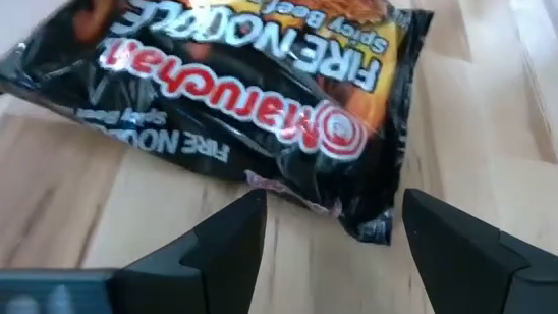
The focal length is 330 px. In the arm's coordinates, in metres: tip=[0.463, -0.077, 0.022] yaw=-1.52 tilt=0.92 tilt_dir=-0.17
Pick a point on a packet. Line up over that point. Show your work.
Packet: pixel (233, 63)
Spot straight below the gripper: (332, 213)
Error right in the picture ≈ -0.041 m
Error up in the picture ≈ 0.047 m
Picture right, in the arm's axes = (cos(yaw), sin(yaw)) = (cos(-1.52), sin(-1.52)) = (0.051, -0.999)
Picture up, in the arm's axes = (-sin(yaw), cos(yaw)) = (0.999, 0.051)
Move = error right * picture right + error up * picture up = -0.041 * (0.051, -0.999) + 0.047 * (0.999, 0.051) = (0.045, 0.043) m
Target = tip + move = (0.463, -0.077) + (0.045, 0.043) = (0.508, -0.034) m
Distance to move = sqrt(0.045^2 + 0.043^2) = 0.062 m
Lined up before moving (within 0.02 m)? 0.062 >= 0.02, so no
